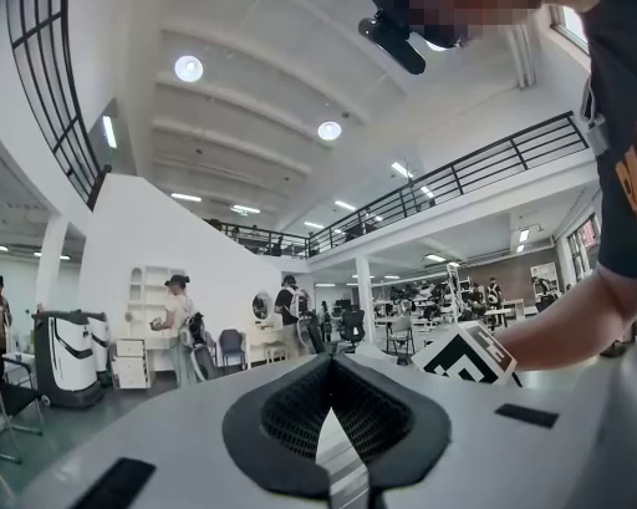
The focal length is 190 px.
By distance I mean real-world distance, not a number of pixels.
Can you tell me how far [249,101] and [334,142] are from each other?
1.976 m

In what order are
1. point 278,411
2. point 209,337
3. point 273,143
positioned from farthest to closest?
point 273,143 → point 209,337 → point 278,411

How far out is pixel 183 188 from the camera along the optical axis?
180.43 inches

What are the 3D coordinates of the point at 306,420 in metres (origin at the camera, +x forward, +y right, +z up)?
(0.072, -0.007, -0.079)

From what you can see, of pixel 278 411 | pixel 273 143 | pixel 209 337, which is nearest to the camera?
pixel 278 411

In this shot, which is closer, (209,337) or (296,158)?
(209,337)

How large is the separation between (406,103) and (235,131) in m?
3.493

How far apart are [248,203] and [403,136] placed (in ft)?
14.780

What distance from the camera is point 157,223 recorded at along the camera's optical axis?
2672 mm

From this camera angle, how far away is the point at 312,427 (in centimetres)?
7.4

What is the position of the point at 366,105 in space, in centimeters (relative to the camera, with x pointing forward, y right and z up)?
(295.1, 86.2, 283.7)

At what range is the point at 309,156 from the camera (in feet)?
14.347

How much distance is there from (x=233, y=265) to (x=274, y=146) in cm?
287.1

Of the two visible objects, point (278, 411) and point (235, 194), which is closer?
point (278, 411)

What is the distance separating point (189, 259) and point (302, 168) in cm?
339.6

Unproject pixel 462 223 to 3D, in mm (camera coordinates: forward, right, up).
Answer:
(2754, 2508, 571)

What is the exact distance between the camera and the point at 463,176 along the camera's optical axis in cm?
265.0

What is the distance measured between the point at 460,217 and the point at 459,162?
38.78 inches

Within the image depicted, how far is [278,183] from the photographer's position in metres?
5.168

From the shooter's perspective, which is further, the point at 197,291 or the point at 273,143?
the point at 273,143

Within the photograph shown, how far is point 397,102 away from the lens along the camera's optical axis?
2787 millimetres

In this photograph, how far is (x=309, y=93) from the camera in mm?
2865

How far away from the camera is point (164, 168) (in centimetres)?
395.1
